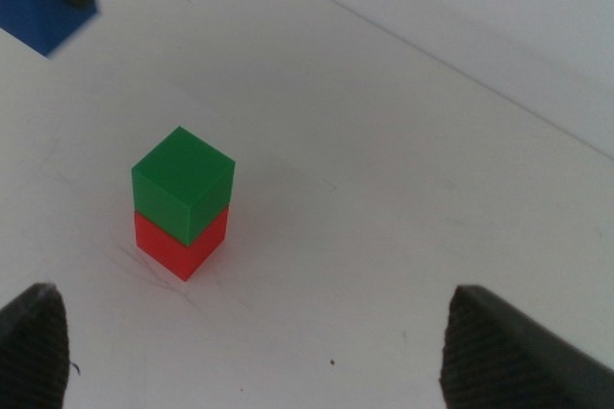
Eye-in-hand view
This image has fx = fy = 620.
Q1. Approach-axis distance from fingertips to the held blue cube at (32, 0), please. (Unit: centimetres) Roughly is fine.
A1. 23 cm

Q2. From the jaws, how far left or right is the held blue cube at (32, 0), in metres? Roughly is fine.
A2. left by 0.11 m

